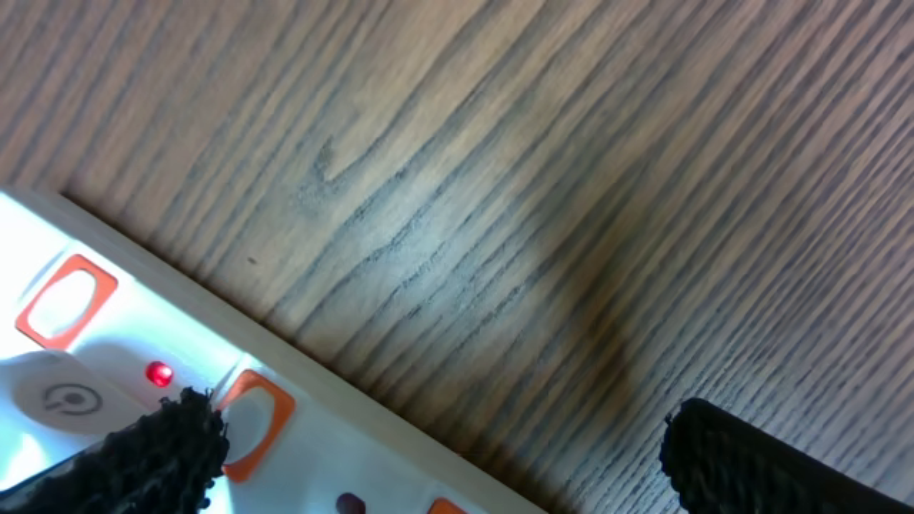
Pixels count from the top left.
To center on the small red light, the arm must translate left.
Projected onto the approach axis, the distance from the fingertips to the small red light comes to 0.014 meters.
